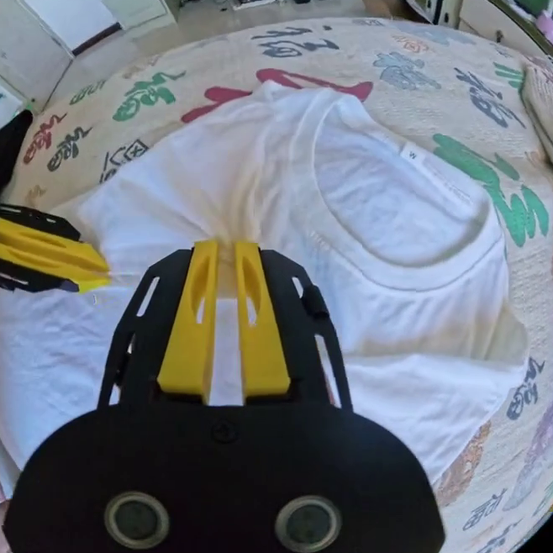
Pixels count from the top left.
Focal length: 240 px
From the lens, the spot at [97, 250] is about sixteen centimetres away.
Comparing the spot at [274, 228] and the spot at [280, 269], the more distant object is the spot at [274, 228].
The camera's distance to the spot at [65, 155] is greater than its distance to the spot at [78, 331] by four centimetres.
The spot at [388, 73] has a depth from the camera of eighteen centimetres.
The direct distance between the spot at [78, 331] and the spot at [97, 250] works out to seven centimetres.
The real-world distance between the spot at [65, 155] and the spot at [111, 271] is approximately twenty-one centimetres.
The spot at [111, 271] appears at a camera distance of sixteen centimetres.
